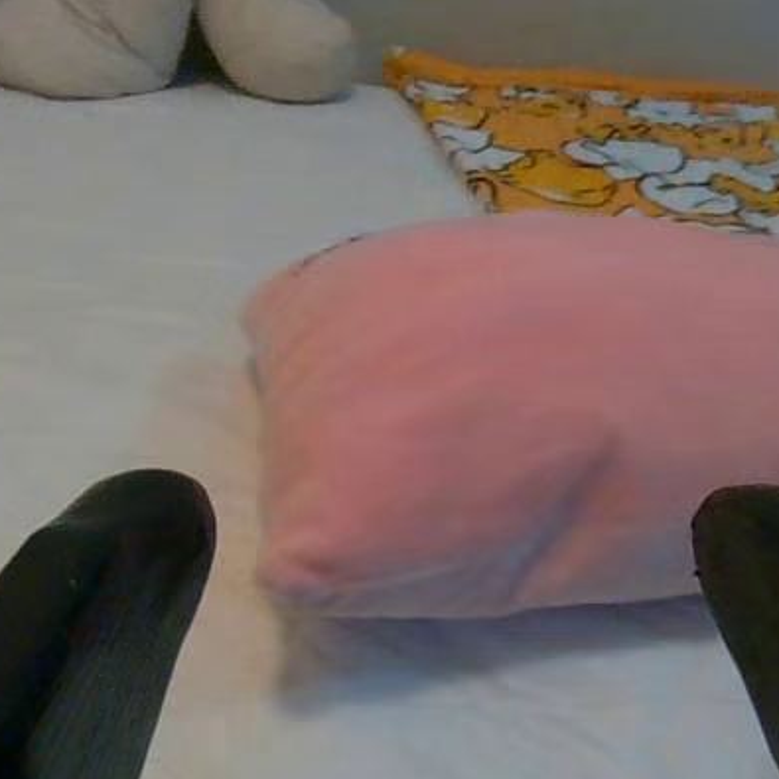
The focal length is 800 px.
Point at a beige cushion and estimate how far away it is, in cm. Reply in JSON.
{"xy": [275, 38], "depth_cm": 94.3}
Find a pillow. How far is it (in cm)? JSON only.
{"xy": [507, 399], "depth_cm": 29.1}
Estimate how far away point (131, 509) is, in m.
0.09
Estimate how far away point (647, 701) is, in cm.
33.1
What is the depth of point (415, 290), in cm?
32.8
